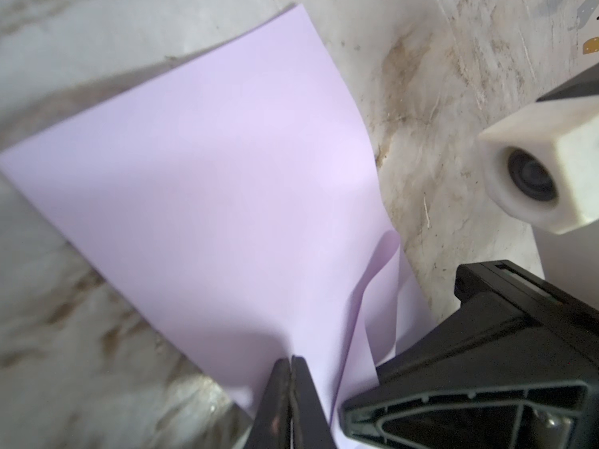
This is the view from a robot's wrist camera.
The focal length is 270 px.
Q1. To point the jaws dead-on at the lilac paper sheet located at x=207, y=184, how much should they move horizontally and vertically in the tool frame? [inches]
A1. 0.9 left / 2.4 up

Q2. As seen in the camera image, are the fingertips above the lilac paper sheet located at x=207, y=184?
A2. no

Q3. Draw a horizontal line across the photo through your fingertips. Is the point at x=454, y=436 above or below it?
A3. below

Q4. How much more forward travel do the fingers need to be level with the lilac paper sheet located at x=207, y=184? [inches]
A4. 0.5

